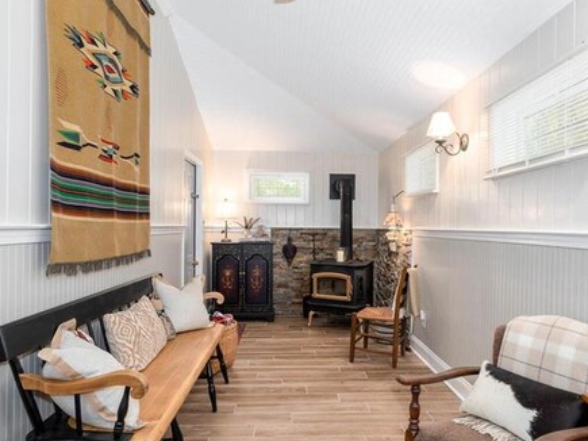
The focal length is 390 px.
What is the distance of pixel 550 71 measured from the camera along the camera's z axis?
2.01 metres

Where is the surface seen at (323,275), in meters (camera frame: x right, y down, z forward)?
(0.39, 0.70, 4.98)

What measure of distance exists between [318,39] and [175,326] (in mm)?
2517

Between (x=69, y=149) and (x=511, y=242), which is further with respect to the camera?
(x=511, y=242)

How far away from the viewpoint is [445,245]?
335cm

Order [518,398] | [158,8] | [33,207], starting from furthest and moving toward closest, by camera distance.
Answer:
[158,8], [33,207], [518,398]

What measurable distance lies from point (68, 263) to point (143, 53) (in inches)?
71.0

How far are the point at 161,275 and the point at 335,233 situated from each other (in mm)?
2963

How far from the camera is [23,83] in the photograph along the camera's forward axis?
1.71 metres

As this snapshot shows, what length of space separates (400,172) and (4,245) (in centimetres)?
400

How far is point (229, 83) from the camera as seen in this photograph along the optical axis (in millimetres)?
4739

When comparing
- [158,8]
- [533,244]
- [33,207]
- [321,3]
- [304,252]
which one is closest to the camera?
[33,207]

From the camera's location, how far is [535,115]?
7.02ft

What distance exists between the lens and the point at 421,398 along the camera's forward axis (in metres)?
2.86

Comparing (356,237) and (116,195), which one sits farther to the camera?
(356,237)

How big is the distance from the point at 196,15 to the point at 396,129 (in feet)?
7.94

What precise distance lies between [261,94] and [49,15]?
3.25m

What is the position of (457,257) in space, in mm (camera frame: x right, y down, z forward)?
(1325, 302, 3107)

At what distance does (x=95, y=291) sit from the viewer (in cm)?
235

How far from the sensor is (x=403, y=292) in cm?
368

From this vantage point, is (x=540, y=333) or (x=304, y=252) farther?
(x=304, y=252)

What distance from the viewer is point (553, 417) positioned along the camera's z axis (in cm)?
137

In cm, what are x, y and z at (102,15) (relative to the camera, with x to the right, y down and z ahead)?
(-108, -116, 228)
